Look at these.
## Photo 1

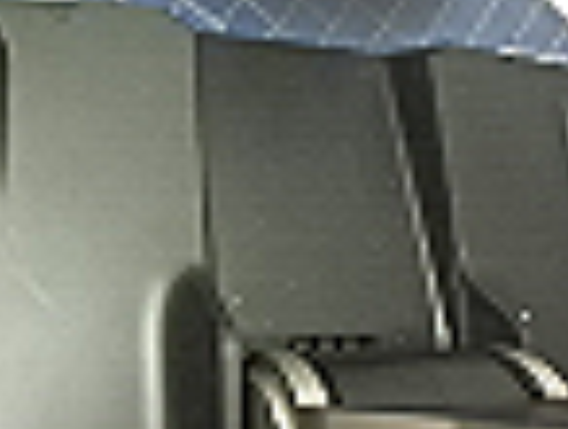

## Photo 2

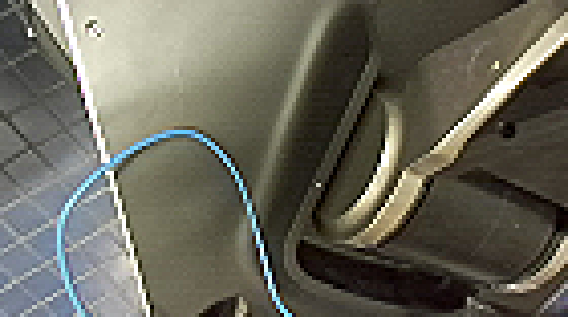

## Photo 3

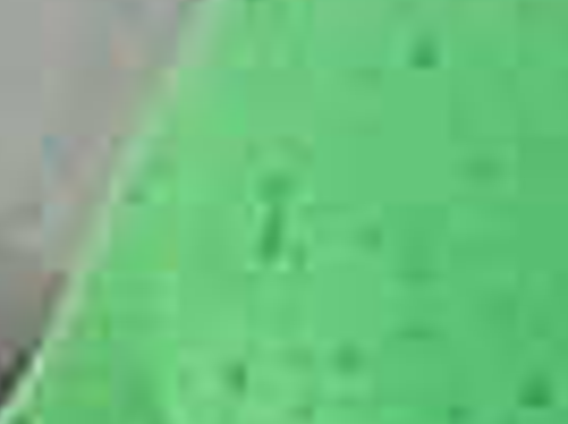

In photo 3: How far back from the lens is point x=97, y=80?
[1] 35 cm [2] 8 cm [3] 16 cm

[1]

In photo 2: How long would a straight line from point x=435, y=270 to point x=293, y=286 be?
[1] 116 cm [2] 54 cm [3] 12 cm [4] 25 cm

[3]

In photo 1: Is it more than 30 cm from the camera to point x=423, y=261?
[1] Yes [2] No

[1]

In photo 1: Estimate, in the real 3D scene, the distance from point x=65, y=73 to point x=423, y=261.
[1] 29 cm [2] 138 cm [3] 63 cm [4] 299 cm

[1]

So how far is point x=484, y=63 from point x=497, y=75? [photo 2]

1 cm.

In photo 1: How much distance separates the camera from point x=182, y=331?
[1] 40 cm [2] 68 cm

[1]

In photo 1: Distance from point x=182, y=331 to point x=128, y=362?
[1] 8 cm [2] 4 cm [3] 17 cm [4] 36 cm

[2]

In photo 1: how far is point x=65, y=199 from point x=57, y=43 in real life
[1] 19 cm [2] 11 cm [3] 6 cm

[2]

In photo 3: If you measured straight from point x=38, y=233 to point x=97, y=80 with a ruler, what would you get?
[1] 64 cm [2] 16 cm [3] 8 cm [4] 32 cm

[3]

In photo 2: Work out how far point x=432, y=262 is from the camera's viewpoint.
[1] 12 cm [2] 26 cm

[2]

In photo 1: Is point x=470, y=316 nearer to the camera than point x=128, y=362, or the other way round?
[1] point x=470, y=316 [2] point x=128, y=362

[2]

